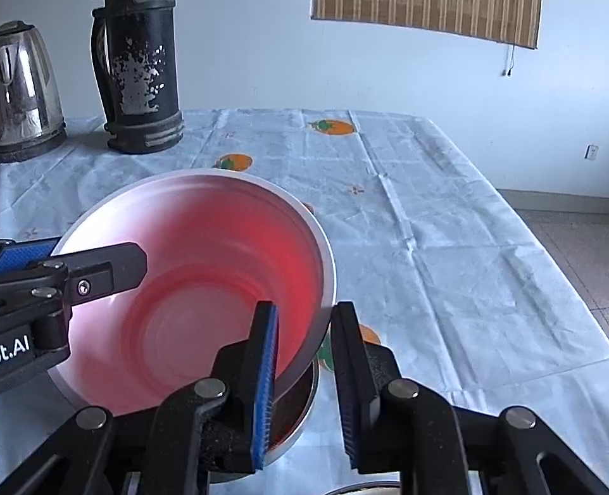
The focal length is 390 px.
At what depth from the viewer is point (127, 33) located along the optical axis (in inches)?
17.78

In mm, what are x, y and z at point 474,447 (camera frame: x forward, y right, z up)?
(69, 35, -43)

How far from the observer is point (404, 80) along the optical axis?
170.6 centimetres

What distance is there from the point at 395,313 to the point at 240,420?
25.4 cm

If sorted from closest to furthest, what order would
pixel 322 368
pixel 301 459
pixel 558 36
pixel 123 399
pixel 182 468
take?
pixel 182 468 < pixel 123 399 < pixel 301 459 < pixel 322 368 < pixel 558 36

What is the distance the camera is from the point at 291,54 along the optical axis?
5.392 ft

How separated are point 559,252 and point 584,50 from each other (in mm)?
1132

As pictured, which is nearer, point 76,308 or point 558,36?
point 76,308

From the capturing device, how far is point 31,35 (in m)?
0.477

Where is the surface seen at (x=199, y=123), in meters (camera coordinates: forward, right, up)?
(0.679, -0.195, 0.229)

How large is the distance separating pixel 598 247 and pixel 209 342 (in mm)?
2376

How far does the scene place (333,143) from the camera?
0.613 metres

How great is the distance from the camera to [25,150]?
0.540 meters

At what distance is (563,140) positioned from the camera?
1.833 meters

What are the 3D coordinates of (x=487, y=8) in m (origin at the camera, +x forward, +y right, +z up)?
(1.477, 0.902, 1.138)

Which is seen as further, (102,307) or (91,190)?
(91,190)

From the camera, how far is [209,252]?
0.179 metres

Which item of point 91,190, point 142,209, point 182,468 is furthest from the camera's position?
point 91,190

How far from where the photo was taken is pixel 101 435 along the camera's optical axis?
0.209ft

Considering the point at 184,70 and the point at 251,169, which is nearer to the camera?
the point at 251,169

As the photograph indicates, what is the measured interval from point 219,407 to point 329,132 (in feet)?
2.033

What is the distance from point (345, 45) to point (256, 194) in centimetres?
172.8

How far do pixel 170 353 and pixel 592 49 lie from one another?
95.27 inches
